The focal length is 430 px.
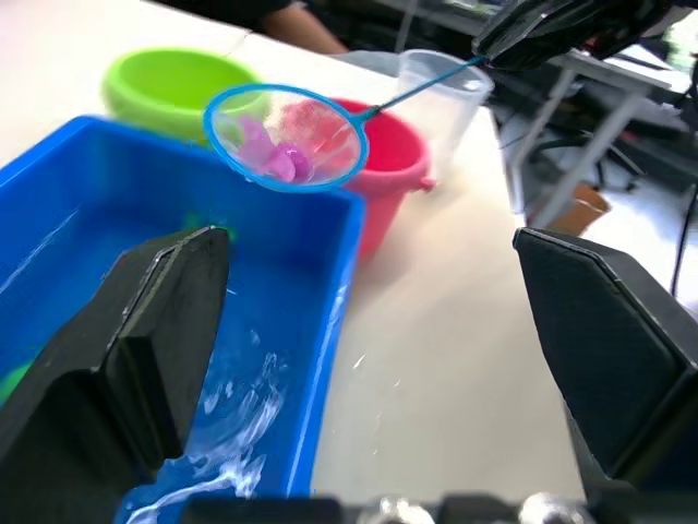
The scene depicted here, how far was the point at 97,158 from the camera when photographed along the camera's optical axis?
0.886 feet

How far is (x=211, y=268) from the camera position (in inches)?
3.28

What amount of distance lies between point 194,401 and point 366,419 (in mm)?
193

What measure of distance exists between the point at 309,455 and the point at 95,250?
194 millimetres

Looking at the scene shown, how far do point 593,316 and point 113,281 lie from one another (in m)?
0.077

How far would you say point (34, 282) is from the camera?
0.237 metres

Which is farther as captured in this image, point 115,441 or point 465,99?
point 465,99

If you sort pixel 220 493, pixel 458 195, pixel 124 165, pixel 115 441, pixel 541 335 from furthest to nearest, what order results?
pixel 458 195
pixel 124 165
pixel 220 493
pixel 541 335
pixel 115 441

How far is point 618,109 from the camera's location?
1.074m

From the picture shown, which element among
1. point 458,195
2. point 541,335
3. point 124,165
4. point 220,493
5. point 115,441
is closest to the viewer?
point 115,441

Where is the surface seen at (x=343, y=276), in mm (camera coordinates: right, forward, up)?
(-3, 233, -8)

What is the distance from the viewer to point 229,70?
1.143ft

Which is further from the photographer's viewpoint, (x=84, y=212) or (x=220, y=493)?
(x=84, y=212)

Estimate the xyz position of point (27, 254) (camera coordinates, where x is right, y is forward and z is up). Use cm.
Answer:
(-18.4, 24.2, 0.4)

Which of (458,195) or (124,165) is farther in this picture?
(458,195)

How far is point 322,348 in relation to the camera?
203mm

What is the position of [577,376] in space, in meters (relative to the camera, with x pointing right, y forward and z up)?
(0.039, 0.073, -0.020)

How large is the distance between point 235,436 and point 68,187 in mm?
181

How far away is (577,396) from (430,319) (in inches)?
10.23

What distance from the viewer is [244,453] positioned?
0.682ft

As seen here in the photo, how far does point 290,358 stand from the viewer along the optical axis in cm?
25.5

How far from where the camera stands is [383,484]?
227mm

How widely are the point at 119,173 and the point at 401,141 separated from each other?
0.208 metres
